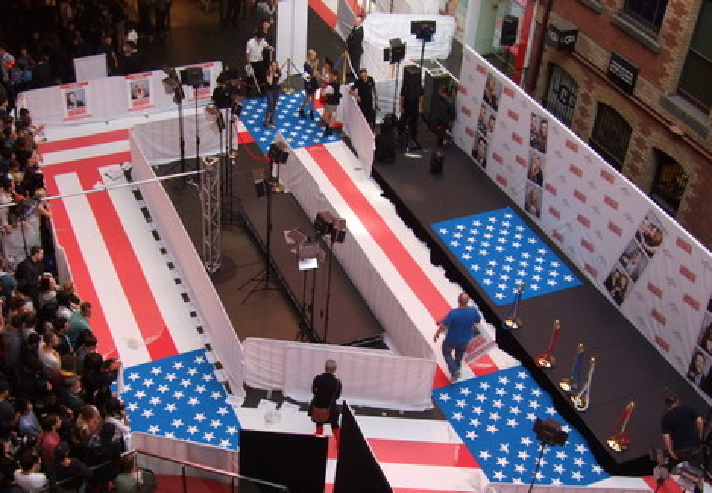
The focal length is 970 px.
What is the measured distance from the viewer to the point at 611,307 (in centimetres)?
1552

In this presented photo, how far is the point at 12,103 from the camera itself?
18.3 m

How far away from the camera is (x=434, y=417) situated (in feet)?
44.8

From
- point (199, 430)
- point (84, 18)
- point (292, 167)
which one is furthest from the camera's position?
point (84, 18)

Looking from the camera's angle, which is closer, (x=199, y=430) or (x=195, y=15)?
(x=199, y=430)

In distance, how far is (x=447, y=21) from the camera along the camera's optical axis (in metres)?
22.1

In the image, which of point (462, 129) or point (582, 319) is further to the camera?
point (462, 129)

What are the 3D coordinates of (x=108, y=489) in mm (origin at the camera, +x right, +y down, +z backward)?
(-2834, 2782, -11004)

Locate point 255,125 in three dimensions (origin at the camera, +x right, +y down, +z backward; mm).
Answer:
(-2029, -2457, -19661)

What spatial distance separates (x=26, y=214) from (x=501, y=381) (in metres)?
7.38

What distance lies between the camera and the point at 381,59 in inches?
822

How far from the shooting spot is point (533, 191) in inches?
675

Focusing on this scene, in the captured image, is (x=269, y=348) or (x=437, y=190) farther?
(x=437, y=190)

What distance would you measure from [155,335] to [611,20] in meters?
9.51

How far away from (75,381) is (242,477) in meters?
2.35

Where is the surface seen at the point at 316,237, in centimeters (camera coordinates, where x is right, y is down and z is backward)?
(-66, -15, -1619)

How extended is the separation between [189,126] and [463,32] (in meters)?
7.68

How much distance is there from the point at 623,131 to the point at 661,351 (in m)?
4.61

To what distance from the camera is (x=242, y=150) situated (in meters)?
18.8

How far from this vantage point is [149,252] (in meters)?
16.2

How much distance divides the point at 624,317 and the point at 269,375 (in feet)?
18.7

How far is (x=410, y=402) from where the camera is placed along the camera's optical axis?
1371 centimetres

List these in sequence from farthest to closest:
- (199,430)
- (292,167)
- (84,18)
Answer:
(84,18)
(292,167)
(199,430)
